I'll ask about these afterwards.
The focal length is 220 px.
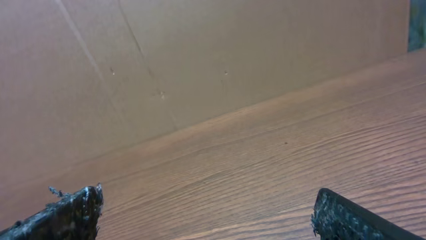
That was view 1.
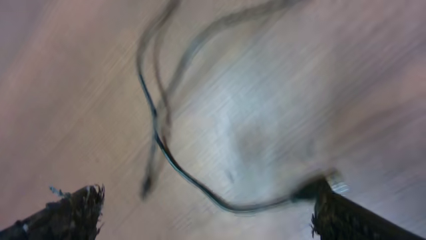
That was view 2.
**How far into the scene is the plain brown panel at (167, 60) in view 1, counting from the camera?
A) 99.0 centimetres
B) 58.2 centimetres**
B

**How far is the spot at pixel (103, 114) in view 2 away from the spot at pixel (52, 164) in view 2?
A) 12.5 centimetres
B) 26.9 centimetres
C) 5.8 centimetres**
A

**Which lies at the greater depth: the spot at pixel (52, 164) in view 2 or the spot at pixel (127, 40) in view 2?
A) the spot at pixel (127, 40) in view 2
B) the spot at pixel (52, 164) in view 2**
B

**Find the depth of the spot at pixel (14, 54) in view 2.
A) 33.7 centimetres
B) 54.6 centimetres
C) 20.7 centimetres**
A

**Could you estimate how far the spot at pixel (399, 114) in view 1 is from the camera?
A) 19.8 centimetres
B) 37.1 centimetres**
B

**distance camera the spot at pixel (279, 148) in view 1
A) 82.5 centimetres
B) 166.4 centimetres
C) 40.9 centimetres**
C

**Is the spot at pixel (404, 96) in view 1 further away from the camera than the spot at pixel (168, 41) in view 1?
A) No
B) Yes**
A

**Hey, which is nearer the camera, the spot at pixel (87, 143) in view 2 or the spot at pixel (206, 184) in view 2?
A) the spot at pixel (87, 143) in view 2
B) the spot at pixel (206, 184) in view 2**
B

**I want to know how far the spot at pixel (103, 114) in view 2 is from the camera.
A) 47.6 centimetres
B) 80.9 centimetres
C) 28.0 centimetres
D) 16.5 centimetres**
C

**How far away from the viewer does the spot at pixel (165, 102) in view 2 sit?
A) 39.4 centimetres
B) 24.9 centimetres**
B

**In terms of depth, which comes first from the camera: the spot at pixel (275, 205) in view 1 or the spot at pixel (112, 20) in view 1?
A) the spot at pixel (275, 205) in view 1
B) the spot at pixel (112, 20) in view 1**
A

